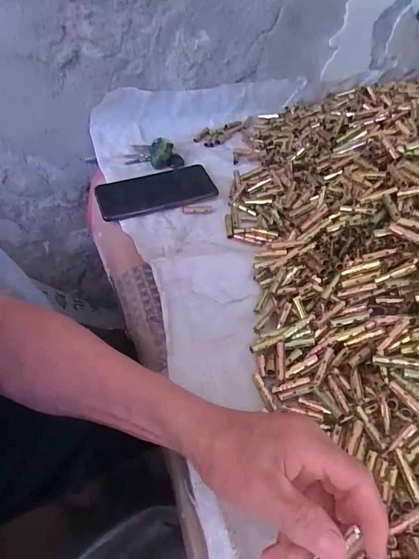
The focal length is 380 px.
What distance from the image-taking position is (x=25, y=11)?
471 millimetres

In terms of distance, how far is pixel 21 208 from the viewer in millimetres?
671

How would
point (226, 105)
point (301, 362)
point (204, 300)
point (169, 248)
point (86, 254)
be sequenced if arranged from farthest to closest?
1. point (86, 254)
2. point (226, 105)
3. point (169, 248)
4. point (204, 300)
5. point (301, 362)

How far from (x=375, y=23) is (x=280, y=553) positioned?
0.78m

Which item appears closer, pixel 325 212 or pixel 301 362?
pixel 301 362

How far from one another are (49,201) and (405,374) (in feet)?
2.02

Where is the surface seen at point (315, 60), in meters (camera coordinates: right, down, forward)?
(0.185, -0.380, 0.662)

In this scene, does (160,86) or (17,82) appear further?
(160,86)

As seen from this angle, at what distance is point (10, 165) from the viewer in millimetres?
608

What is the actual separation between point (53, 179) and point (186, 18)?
0.33 m

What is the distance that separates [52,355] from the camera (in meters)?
0.33

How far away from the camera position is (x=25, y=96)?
0.54 metres

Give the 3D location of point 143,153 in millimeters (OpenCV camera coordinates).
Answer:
(-106, -202, 609)

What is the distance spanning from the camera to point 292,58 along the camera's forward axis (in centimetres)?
64.5

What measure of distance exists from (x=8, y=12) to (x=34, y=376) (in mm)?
442

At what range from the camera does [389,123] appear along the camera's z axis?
1.649 ft

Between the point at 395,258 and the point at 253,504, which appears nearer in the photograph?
the point at 253,504

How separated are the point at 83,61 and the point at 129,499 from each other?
0.70 m

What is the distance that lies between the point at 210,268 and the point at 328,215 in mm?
153

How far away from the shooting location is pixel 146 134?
2.063 feet

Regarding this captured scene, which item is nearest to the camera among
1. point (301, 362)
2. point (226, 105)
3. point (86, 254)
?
point (301, 362)

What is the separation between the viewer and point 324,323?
391 mm

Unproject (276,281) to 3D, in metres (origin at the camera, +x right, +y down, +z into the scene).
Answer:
(0.074, 0.002, 0.425)
